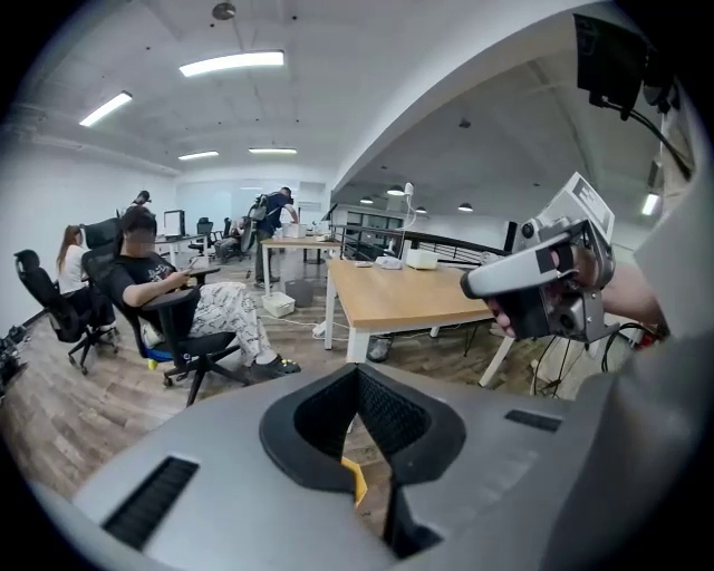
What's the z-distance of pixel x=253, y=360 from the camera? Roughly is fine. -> 75 cm
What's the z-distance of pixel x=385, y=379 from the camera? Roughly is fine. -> 8 cm
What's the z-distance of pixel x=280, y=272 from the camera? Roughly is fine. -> 310 cm
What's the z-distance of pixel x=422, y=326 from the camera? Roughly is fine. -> 51 cm
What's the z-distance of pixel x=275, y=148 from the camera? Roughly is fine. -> 340 cm
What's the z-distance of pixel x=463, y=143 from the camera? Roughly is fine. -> 257 cm
